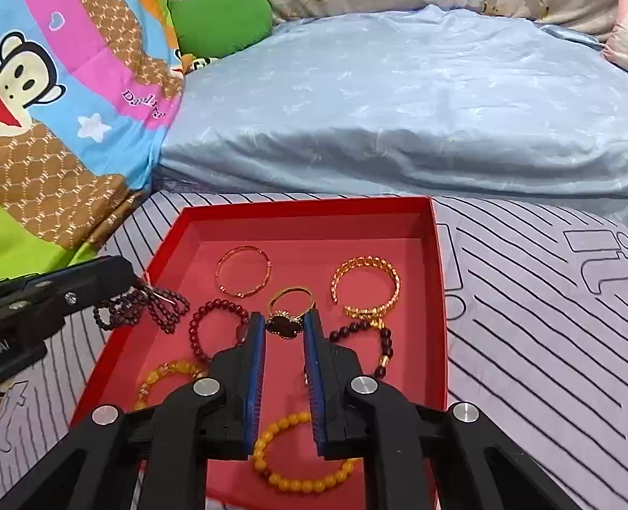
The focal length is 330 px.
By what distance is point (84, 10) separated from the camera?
41.6cm

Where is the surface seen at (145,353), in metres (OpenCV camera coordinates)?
(-0.147, 0.089, 0.258)

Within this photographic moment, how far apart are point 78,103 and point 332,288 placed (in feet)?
1.72

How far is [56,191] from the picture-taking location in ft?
1.27

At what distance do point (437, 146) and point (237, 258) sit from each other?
0.877 ft

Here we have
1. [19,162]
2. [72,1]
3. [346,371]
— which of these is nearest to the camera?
[346,371]

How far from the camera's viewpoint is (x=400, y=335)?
0.24m

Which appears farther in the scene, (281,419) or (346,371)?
(281,419)

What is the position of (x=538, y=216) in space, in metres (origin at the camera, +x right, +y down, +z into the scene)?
(0.233, -0.037, 0.284)

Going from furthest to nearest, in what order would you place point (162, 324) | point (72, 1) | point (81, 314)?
point (72, 1)
point (81, 314)
point (162, 324)

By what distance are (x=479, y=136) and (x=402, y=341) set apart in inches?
10.75

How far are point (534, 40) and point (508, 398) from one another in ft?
3.06

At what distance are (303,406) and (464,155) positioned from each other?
330 millimetres

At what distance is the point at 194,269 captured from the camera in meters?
0.32

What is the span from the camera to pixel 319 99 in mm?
471

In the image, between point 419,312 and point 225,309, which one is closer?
point 419,312

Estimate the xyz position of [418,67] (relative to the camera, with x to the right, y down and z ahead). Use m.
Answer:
(0.200, -0.340, 0.518)

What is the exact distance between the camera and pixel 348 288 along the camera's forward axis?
276 millimetres

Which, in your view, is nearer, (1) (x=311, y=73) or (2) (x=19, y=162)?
(2) (x=19, y=162)

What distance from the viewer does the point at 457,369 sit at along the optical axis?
0.21 metres

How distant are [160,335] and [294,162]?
28.9 centimetres

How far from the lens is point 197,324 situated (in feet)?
0.90

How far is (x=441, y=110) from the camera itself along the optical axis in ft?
1.29
